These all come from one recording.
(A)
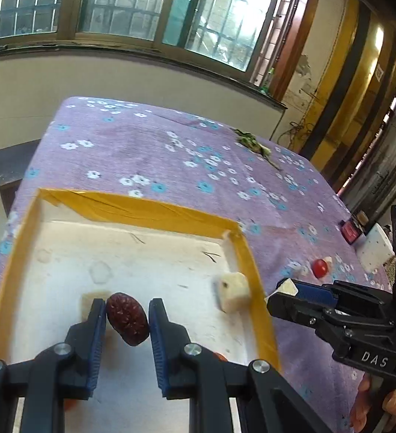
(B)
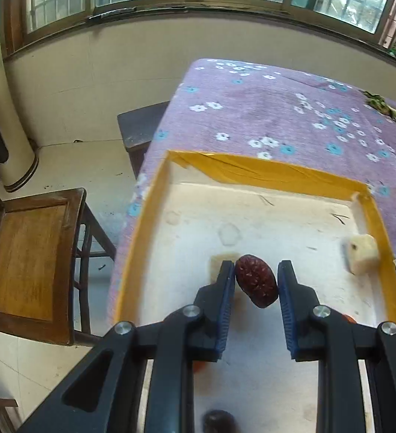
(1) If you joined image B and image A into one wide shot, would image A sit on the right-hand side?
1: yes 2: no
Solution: 1
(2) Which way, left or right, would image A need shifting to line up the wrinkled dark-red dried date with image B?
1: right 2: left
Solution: 1
